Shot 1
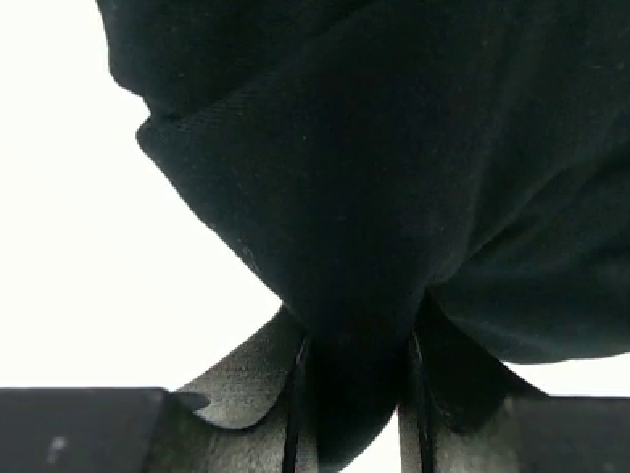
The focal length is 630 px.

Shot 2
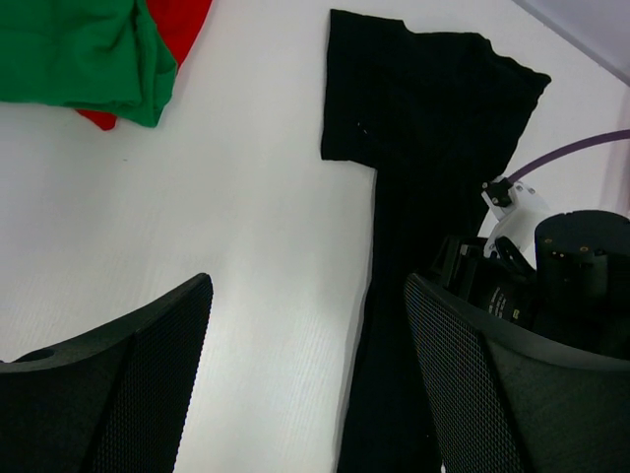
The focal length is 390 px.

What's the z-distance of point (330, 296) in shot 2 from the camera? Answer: 0.418 meters
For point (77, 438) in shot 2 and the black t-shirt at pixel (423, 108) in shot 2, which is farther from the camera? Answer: the black t-shirt at pixel (423, 108) in shot 2
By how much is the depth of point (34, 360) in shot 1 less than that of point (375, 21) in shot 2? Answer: 0.158 meters
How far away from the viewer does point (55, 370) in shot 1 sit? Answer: 0.289 meters
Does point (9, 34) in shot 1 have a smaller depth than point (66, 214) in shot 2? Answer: yes
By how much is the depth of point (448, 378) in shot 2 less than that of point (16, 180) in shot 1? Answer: 0.142 meters
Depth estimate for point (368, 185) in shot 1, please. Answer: 0.097 meters
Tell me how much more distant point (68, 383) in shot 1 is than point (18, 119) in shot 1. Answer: 0.048 meters
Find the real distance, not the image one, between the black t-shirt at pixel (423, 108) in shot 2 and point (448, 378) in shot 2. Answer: 0.406 meters
